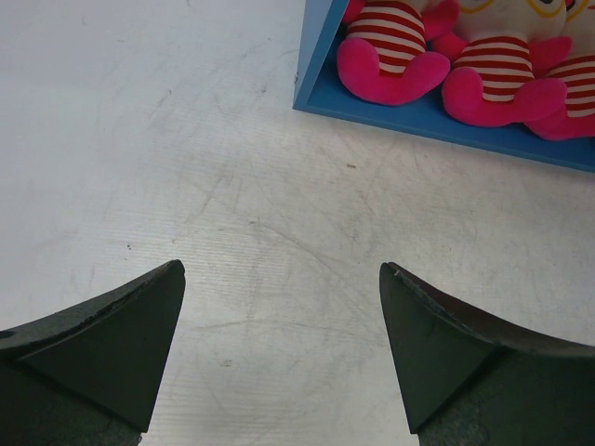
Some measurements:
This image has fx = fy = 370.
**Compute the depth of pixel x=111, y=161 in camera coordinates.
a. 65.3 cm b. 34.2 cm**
b

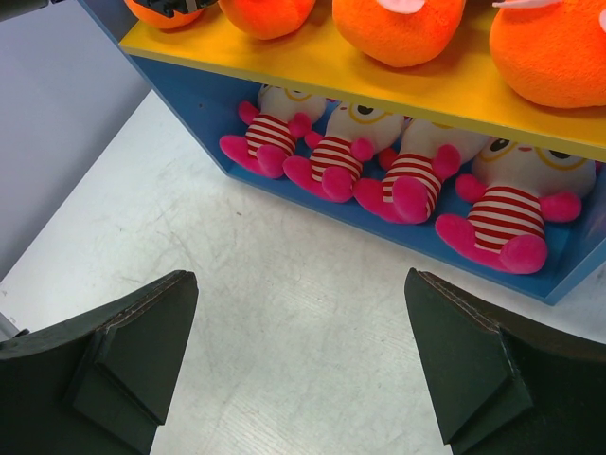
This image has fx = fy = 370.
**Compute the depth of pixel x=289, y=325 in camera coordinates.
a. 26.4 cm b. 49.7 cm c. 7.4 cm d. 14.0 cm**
b

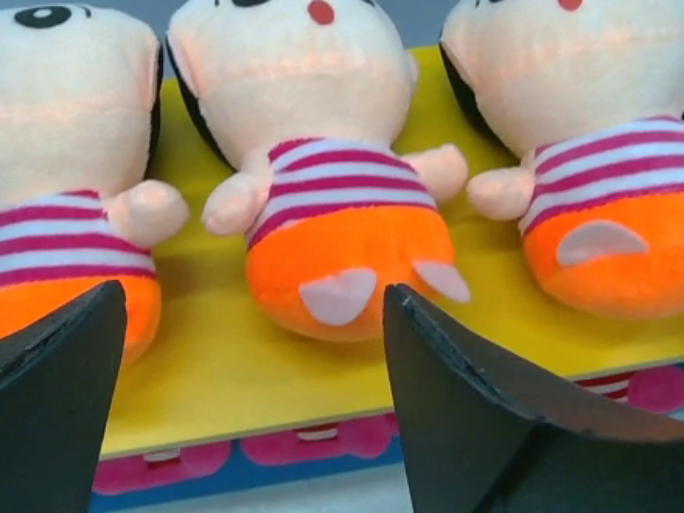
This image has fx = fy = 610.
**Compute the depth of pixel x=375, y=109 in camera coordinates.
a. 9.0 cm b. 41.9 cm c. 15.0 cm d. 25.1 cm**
d

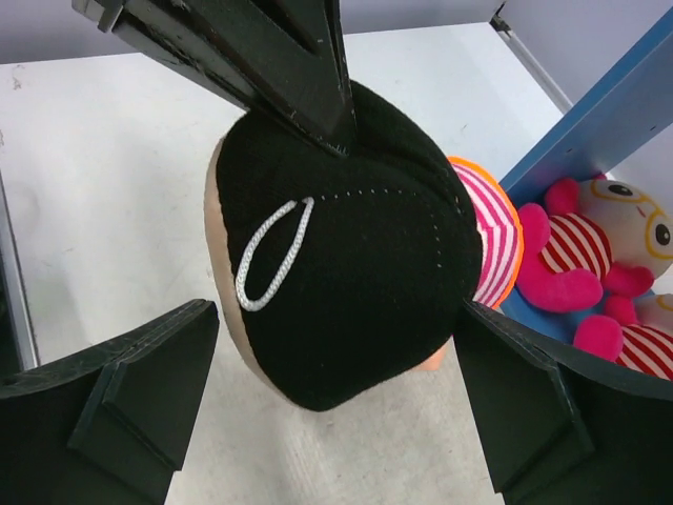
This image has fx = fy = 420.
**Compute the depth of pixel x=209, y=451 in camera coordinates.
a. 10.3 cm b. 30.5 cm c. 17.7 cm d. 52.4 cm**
b

